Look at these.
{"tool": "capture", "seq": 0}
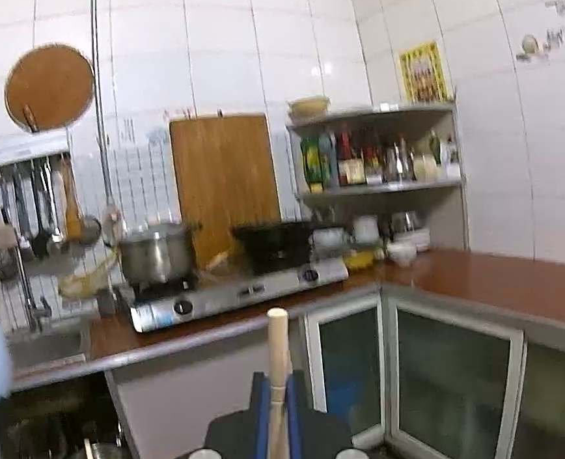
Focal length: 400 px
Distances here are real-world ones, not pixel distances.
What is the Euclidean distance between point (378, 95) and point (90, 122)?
The direct distance between point (378, 95) and point (90, 122) works out to 1.39 m.

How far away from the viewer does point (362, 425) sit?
The range from the camera to point (362, 425) is 1.35 m.

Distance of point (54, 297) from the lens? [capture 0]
Relative to the camera, point (54, 297) sits at a depth of 1.31 m.

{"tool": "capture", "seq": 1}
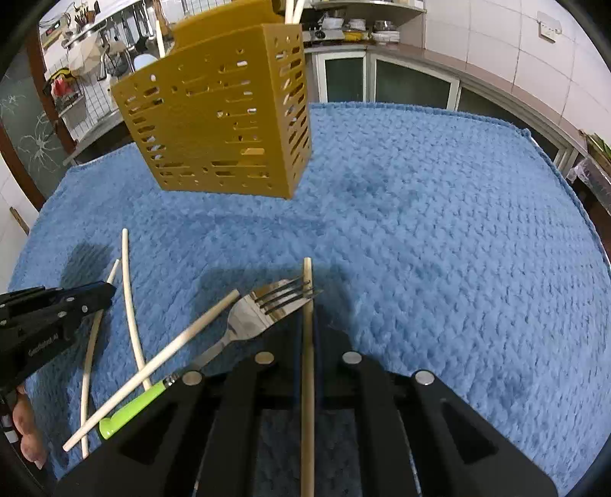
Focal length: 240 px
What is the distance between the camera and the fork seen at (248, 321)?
The photo places the fork seen at (248, 321) at a depth of 0.11 m.

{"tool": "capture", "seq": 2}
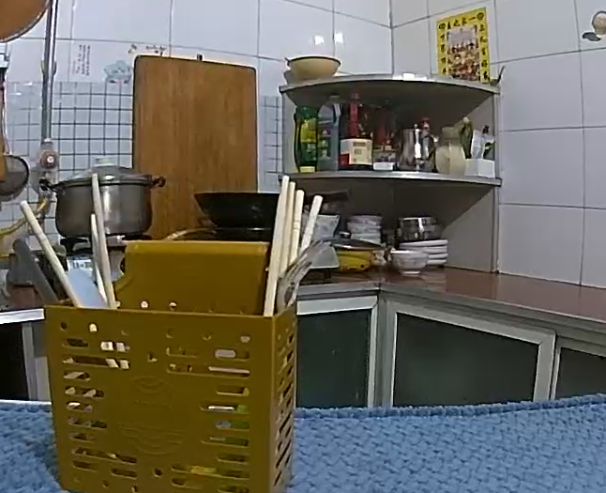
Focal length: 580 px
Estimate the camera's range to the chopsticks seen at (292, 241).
In this image, the depth of the chopsticks seen at (292, 241) is roughly 0.39 m.

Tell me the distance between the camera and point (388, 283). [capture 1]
Relative to the camera, point (388, 283) sits at a depth of 0.13 m.

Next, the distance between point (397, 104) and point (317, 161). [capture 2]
As the crow flies, point (397, 104) to point (317, 161) is 0.35 m.

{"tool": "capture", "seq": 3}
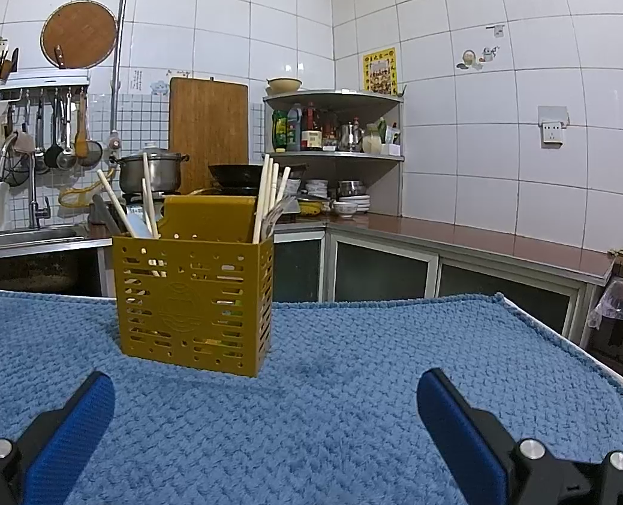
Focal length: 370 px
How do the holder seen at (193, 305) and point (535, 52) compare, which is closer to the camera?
Of the holder seen at (193, 305) and point (535, 52), the one in front from the camera's view is the holder seen at (193, 305).

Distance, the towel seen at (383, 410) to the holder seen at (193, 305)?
As the crow flies, the towel seen at (383, 410) to the holder seen at (193, 305) is 0.20 m.

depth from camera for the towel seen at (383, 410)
The camera is separated from the towel seen at (383, 410) by 0.29 m.

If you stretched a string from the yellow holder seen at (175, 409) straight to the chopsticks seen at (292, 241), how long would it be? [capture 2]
The actual distance between the yellow holder seen at (175, 409) and the chopsticks seen at (292, 241) is close to 0.14 m.

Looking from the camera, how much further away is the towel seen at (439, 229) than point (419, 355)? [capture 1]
With point (419, 355) set to zero depth, the towel seen at (439, 229) sits at 0.04 m.

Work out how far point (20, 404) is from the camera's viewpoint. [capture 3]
The camera sees point (20, 404) at a depth of 0.22 m.

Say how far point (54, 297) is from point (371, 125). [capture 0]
The direct distance between point (54, 297) and point (371, 125) works out to 1.49 m.

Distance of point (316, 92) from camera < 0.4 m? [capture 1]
no

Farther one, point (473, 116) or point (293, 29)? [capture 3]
Between point (293, 29) and point (473, 116), the one that lies farther from the camera is point (293, 29).

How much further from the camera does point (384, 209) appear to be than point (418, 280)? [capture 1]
The extra depth of point (384, 209) over point (418, 280) is 0.03 m.

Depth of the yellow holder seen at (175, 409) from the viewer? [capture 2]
The camera sees the yellow holder seen at (175, 409) at a depth of 0.33 m.

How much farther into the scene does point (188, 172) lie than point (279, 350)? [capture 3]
From the viewpoint, point (188, 172) is farther than point (279, 350) by approximately 1.29 m.

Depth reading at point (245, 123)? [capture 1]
Along the camera's viewing axis, point (245, 123) is 0.13 m out.

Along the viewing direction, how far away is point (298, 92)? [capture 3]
Point (298, 92) sits 1.77 m from the camera.

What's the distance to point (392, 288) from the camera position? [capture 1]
From the lens, point (392, 288) is about 0.13 m away.

